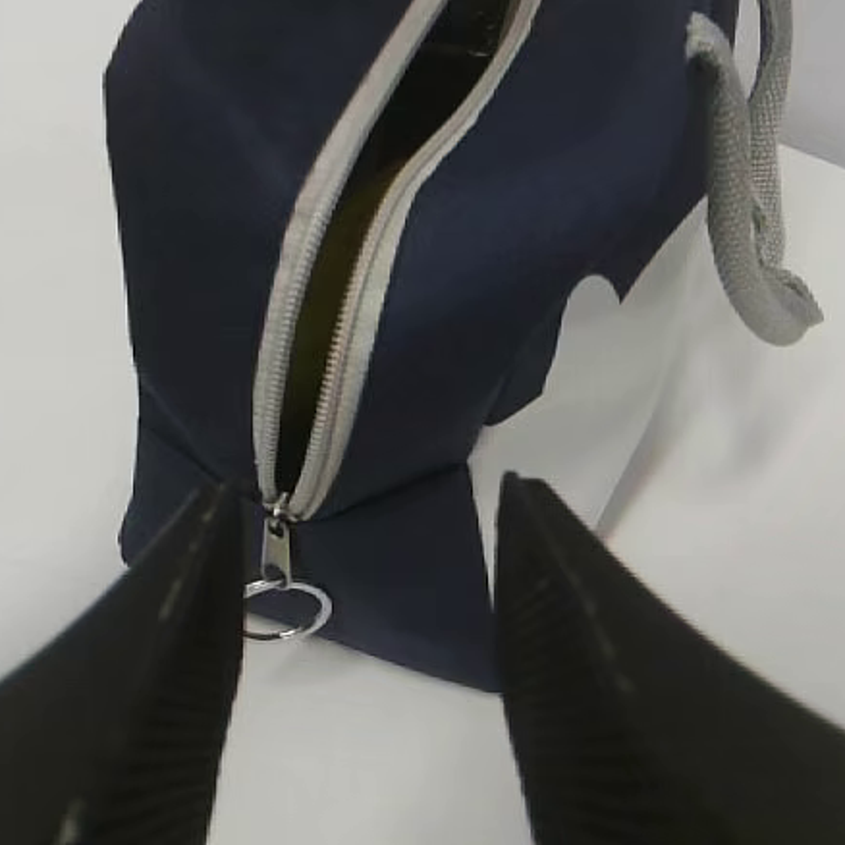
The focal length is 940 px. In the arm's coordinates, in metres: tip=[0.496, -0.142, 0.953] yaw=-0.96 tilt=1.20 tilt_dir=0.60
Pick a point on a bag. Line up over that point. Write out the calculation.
Bag: pixel (409, 145)
Going straight down, the gripper lands: below the picture
Error right in the picture ≈ 0.012 m
Error up in the picture ≈ 0.125 m
Picture right, in the arm's axes = (cos(yaw), sin(yaw)) = (cos(-0.96), sin(-0.96)) = (0.574, -0.819)
Picture up, in the arm's axes = (-sin(yaw), cos(yaw)) = (0.819, 0.574)
Move = error right * picture right + error up * picture up = 0.012 * (0.574, -0.819) + 0.125 * (0.819, 0.574) = (0.109, 0.062) m
New position = tip + move = (0.496, -0.142) + (0.109, 0.062) = (0.605, -0.080) m
Distance to move = sqrt(0.109^2 + 0.062^2) = 0.125 m
Lined up already (within 0.02 m)? 0.125 >= 0.02, so no
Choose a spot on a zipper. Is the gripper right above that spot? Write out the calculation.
Zipper: pixel (290, 506)
Going straight down, the gripper lands: below the picture
Error right in the picture ≈ -0.014 m
Error up in the picture ≈ 0.067 m
Picture right, in the arm's axes = (cos(yaw), sin(yaw)) = (cos(-0.96), sin(-0.96)) = (0.574, -0.819)
Picture up, in the arm's axes = (-sin(yaw), cos(yaw)) = (0.819, 0.574)
Move = error right * picture right + error up * picture up = -0.014 * (0.574, -0.819) + 0.067 * (0.819, 0.574) = (0.047, 0.050) m
New position = tip + move = (0.496, -0.142) + (0.047, 0.050) = (0.543, -0.092) m
Distance to move = sqrt(0.047^2 + 0.050^2) = 0.069 m
Lined up (within 0.02 m)? 0.069 >= 0.02, so no
